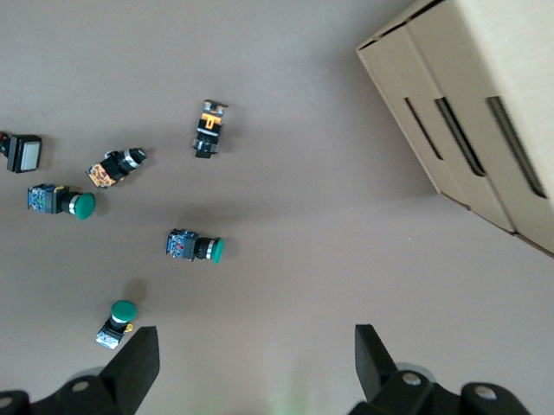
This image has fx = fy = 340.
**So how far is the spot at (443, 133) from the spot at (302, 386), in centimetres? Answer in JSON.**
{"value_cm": 49.7}

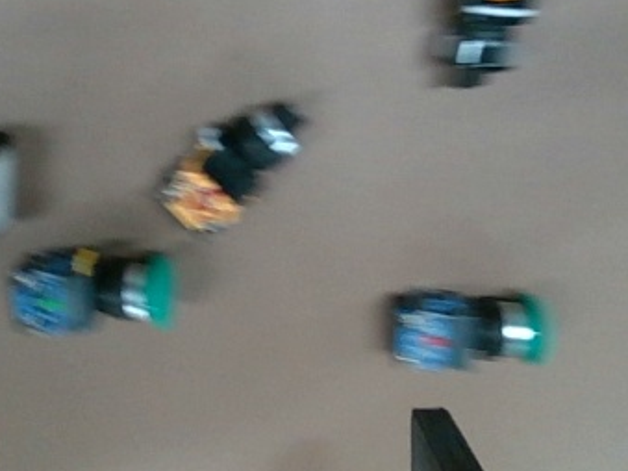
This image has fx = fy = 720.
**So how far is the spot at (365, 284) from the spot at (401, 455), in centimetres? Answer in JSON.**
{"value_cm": 12.0}

